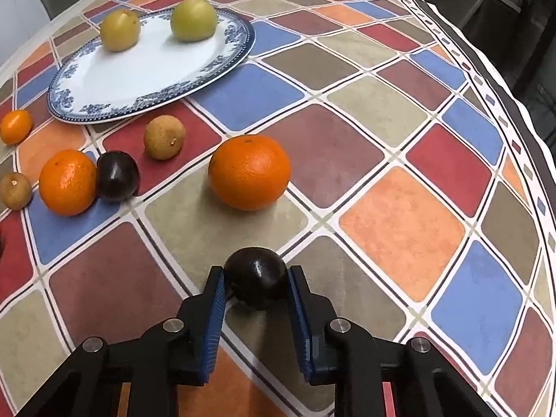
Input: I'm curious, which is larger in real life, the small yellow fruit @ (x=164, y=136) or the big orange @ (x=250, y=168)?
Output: the big orange
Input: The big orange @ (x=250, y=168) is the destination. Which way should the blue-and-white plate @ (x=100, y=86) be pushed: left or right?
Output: right
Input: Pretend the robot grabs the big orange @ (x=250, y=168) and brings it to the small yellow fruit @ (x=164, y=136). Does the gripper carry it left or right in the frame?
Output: left
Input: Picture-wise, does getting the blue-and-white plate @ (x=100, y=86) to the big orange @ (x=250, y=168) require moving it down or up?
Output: down
